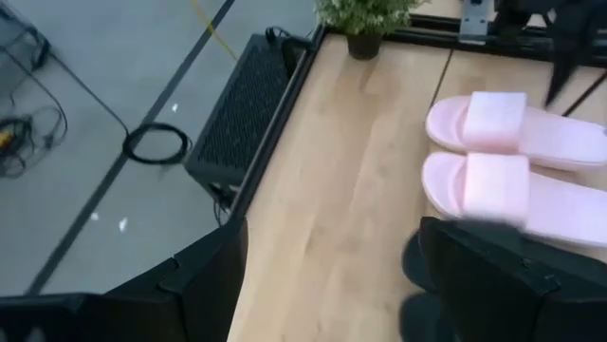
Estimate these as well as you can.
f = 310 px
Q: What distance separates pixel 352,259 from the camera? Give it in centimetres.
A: 45.8 cm
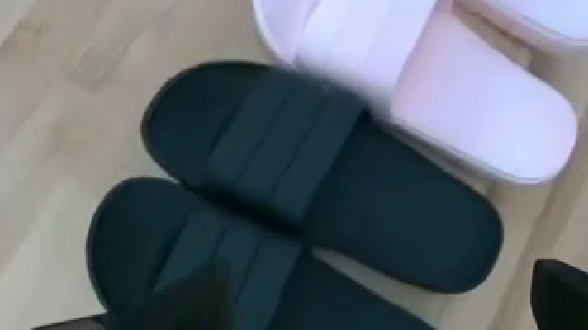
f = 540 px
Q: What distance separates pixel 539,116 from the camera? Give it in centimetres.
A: 36.0 cm
